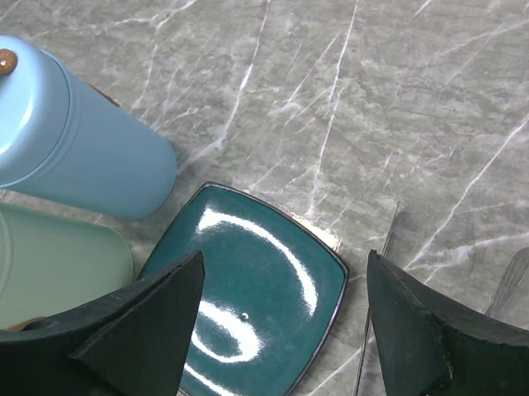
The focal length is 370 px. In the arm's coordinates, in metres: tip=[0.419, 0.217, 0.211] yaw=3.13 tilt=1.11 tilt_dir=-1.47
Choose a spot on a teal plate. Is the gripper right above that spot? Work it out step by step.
Teal plate: at (275, 283)
Going straight down, the gripper lands at: (339, 281)
Offset right in the image ≈ -0.058 m
Offset up in the image ≈ -0.002 m
Image right, in the arm's axes = (cos(yaw), sin(yaw)) = (cos(3.13), sin(3.13)) = (-1.000, 0.012)
Image up, in the arm's axes = (-sin(yaw), cos(yaw)) = (-0.012, -1.000)
Move = offset right × image right + offset up × image up = -0.058 × (-1.000, 0.012) + (-0.002) × (-0.012, -1.000) = (0.058, 0.001) m
Goal = tip + move = (0.419, 0.217) + (0.058, 0.001) = (0.477, 0.218) m
Distance to move = √(0.058² + 0.001²) = 0.058 m
Lined up (within 0.02 m)? 0.058 ≥ 0.02, so no
